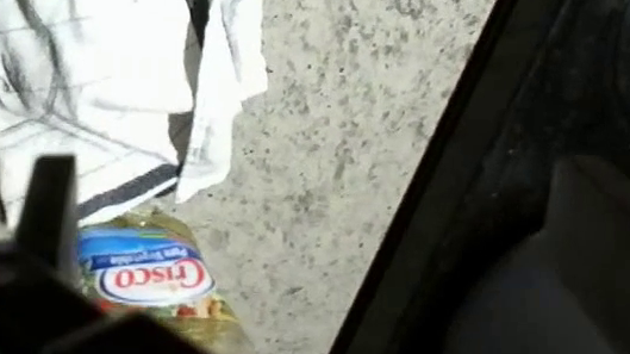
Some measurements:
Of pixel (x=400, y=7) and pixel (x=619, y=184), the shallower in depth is pixel (x=619, y=184).
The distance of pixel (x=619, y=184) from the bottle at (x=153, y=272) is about 37.7cm.
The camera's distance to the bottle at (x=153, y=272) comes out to 50.0cm.
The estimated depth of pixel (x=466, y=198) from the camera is 59.2cm.
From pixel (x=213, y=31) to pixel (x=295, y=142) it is 15.0cm.
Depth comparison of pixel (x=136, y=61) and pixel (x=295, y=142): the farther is pixel (x=295, y=142).
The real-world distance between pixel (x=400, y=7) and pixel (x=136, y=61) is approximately 18.8cm.
